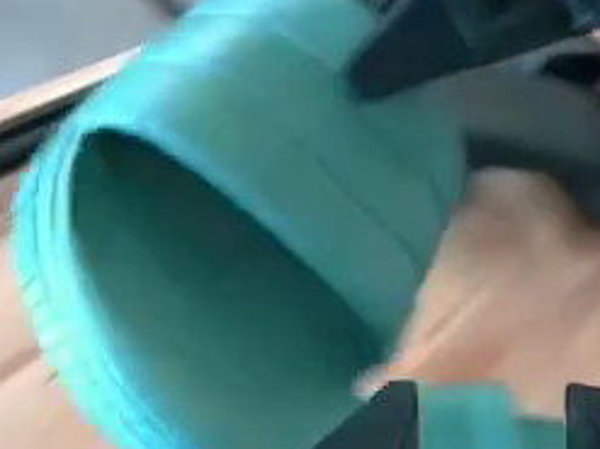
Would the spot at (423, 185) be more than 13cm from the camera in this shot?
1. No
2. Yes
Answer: 2. Yes
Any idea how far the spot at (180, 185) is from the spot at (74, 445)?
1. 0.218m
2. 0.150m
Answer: 1. 0.218m
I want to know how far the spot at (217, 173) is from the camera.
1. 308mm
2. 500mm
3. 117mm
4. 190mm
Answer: 4. 190mm
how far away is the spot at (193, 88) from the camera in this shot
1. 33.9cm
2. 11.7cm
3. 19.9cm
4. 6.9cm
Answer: 3. 19.9cm
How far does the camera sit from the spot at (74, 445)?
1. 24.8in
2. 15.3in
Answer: 2. 15.3in
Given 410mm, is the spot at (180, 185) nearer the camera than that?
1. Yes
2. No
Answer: 1. Yes
